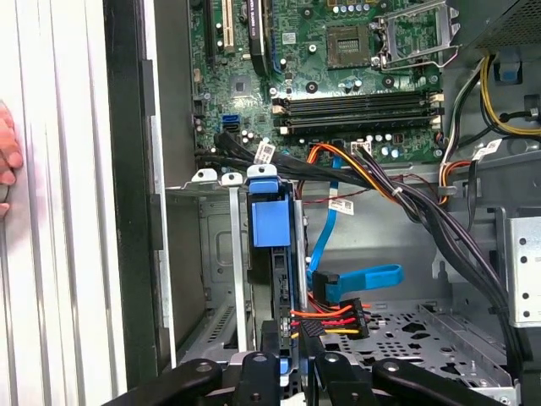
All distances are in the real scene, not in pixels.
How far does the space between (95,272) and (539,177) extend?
40.6cm

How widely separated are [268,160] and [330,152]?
0.248 feet

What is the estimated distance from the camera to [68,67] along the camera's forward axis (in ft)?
1.21

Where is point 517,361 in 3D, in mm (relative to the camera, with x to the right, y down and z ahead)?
(152, 94, 203)

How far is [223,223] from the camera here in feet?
1.16

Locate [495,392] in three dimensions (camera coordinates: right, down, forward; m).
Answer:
(0.126, 0.102, 0.184)

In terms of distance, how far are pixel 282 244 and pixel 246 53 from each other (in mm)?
228

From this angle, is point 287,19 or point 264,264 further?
point 287,19

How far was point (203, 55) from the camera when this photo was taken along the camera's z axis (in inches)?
13.38

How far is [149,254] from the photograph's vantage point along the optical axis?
0.609 feet

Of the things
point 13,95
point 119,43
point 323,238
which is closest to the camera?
point 119,43

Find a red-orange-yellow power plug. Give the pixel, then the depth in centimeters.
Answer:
[329, 316], 20.0 centimeters

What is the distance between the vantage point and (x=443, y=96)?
12.17 inches

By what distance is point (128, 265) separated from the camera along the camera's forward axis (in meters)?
0.18

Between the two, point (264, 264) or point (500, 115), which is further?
point (500, 115)

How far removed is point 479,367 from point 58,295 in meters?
0.41

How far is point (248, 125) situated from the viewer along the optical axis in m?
0.34

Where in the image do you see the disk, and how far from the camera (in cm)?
(281, 279), 20.4 cm

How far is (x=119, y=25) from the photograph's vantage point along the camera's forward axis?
0.18m
